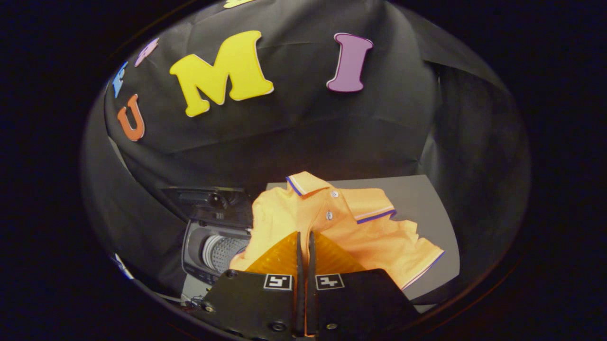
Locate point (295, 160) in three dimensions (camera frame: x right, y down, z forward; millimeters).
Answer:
(-55, -61, 687)

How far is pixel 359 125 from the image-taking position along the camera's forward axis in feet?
1.820

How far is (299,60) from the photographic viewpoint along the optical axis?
35.2 cm

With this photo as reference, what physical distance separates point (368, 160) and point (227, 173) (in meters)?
0.699

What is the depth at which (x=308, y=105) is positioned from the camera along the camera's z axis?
1.600ft

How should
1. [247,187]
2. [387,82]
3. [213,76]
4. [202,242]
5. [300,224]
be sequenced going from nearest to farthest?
[300,224], [213,76], [387,82], [202,242], [247,187]

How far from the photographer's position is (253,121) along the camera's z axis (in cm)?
51.5

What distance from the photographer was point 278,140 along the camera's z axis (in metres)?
0.594

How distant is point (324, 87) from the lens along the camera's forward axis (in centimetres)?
43.9

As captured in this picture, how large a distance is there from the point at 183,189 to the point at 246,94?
0.396 metres

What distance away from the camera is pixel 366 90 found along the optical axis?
44.2cm

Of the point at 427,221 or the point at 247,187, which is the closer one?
the point at 427,221

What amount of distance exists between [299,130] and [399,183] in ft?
1.381

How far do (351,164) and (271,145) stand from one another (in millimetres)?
386

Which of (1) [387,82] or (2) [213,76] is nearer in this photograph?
(2) [213,76]

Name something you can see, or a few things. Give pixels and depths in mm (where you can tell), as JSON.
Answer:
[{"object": "grey table", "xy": [417, 194], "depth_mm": 253}, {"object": "washing machine", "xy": [213, 246], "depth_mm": 461}, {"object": "orange polo shirt", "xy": [351, 227]}]

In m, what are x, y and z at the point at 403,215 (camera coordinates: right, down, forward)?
(0.171, 0.089, 0.225)

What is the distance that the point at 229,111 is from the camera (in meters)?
0.461
